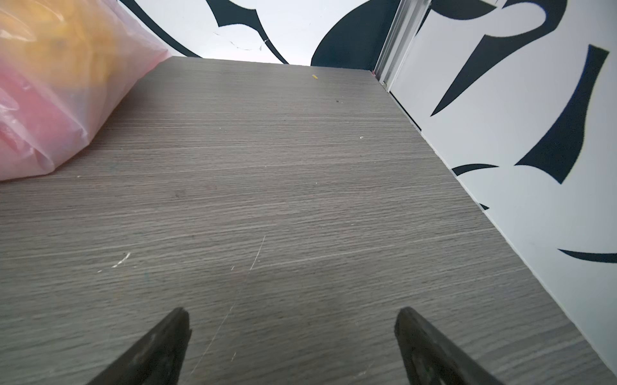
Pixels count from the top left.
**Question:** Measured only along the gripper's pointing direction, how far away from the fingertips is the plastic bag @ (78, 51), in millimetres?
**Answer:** 122 mm

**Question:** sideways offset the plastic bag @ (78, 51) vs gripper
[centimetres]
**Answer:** 16.5 cm left

